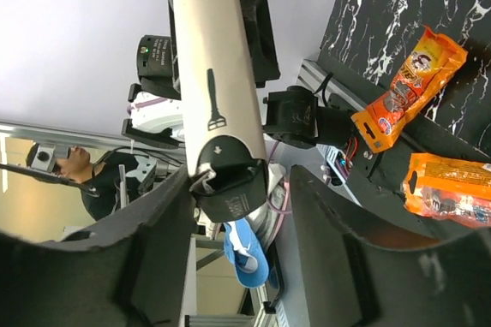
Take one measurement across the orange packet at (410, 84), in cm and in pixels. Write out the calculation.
Real span ≈ 16.9 cm
Edge pixels: (366, 140), (449, 38)
Apparent span = √((449 - 366)² + (140 - 38)²) = 132 px
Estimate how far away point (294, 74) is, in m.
0.84
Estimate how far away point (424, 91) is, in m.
0.40
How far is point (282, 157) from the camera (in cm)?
86.2
